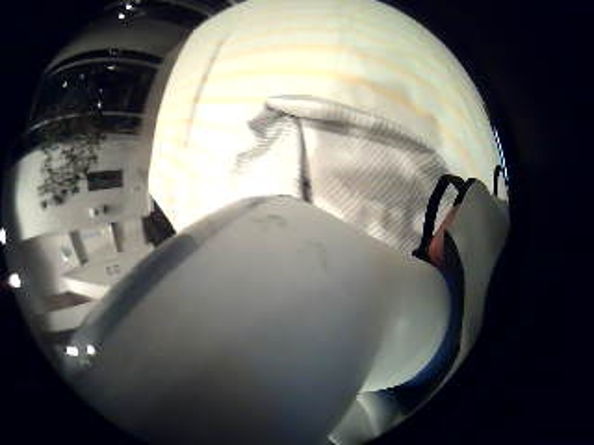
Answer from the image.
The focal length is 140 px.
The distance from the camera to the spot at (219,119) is 24.5 centimeters.
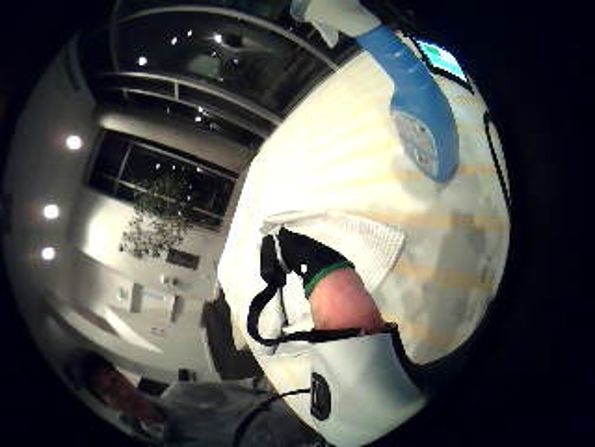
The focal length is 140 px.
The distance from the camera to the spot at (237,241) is 73.7 centimeters.
